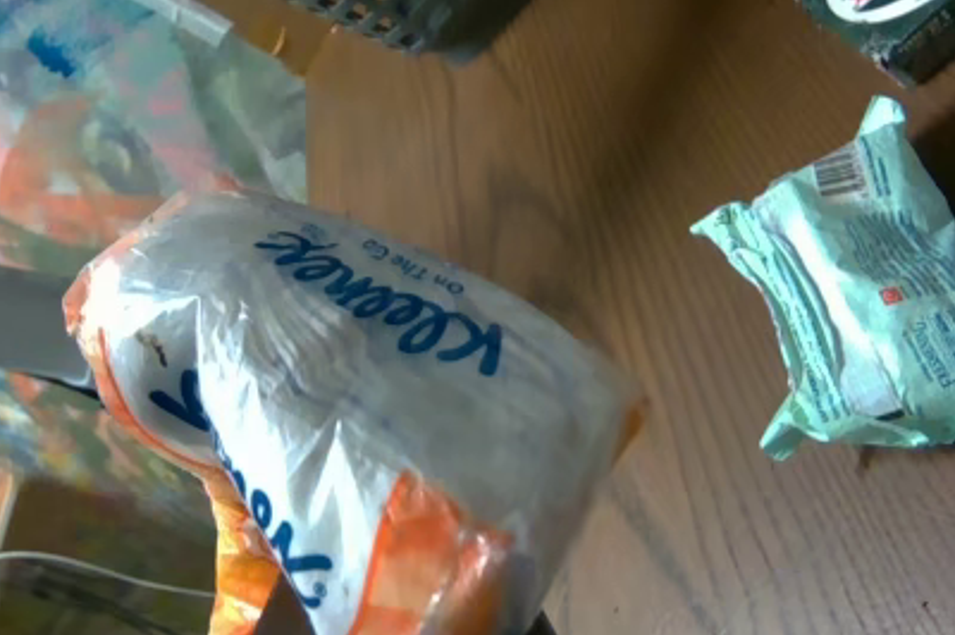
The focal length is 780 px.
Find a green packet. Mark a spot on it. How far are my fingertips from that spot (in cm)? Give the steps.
Where the fingertips would meet: at (373, 591), depth ≈ 9.5 cm
Green packet: at (915, 368), depth ≈ 22.0 cm
Ahead = object depth − fingertip depth = 22.0 − 9.5 = 12.5 cm
Right of the fingertips ≈ 15.5 cm
Down from the fingertips ≈ -1.7 cm
Straight-line distance = √(ahead² + right² + down²) = √(12.5² + 15.5² + (-1.7)²) = 20.0 cm
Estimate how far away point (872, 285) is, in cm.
23.4
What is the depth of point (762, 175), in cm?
32.9
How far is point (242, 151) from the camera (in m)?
1.068
